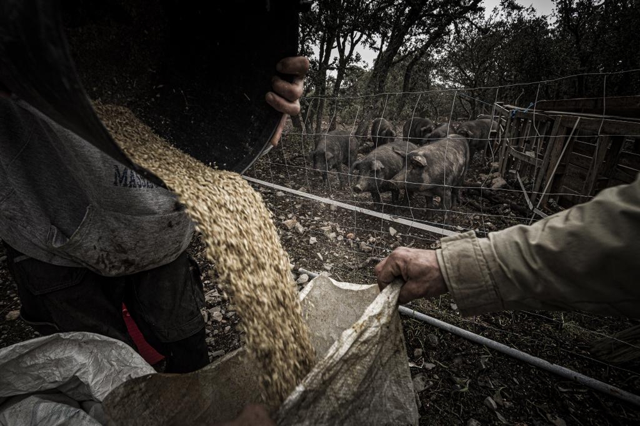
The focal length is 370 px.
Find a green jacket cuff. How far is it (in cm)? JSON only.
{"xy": [470, 273], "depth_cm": 63.8}
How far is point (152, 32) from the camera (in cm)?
76.9
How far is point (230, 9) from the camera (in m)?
0.75
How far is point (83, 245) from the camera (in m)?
0.73
